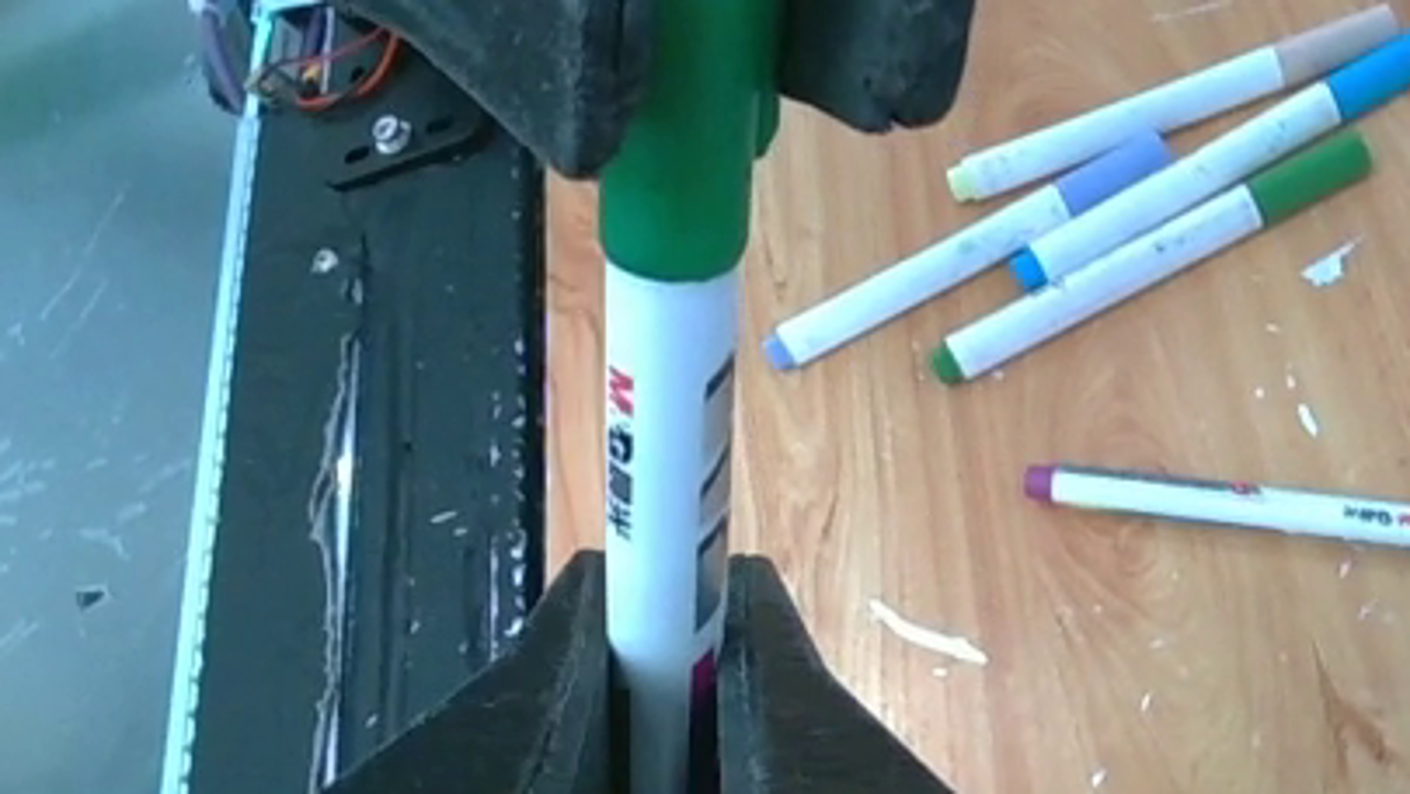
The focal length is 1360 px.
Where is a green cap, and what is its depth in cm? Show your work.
Position in the image: (1328, 165)
Edge pixels: (1253, 204), (1365, 148)
Apparent size = sqrt((1365 - 1253)**2 + (204 - 148)**2) = 125 px
Physical size ~ 3.1 cm
Depth = focal length * physical size / apparent size = 1360 * 3.1 / 125 = 33.7 cm
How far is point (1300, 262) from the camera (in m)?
0.344
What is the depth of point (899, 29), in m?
0.083
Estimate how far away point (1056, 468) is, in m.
0.339
